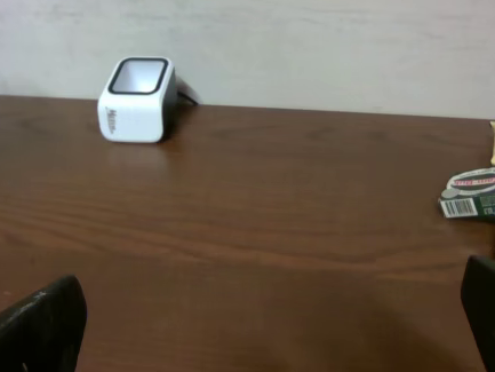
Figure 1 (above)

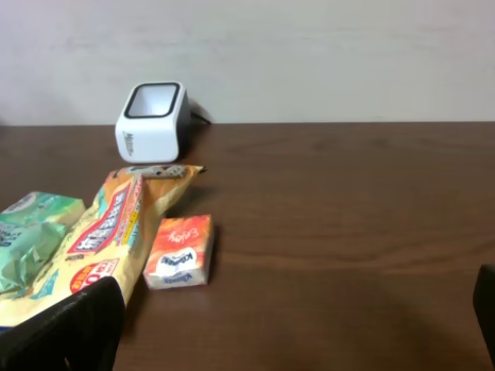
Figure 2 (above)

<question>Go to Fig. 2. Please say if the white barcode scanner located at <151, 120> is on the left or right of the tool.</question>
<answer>left</answer>
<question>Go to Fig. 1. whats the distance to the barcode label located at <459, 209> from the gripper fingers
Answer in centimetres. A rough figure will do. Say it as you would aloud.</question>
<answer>thirty-three centimetres</answer>
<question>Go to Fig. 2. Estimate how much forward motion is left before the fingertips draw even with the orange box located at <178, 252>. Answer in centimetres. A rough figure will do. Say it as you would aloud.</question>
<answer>eighteen centimetres</answer>
